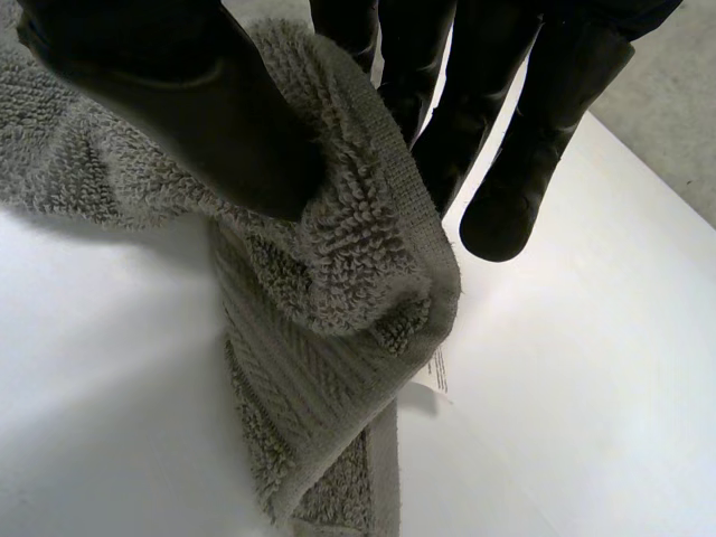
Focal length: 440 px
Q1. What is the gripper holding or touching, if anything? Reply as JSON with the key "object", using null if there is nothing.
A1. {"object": "towel"}

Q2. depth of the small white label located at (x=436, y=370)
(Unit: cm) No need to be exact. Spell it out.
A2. nineteen centimetres

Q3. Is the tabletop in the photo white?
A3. Yes, the tabletop is white.

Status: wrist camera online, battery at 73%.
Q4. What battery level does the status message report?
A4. The status message reports a battery level of 73%.

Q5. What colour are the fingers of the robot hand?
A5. Black

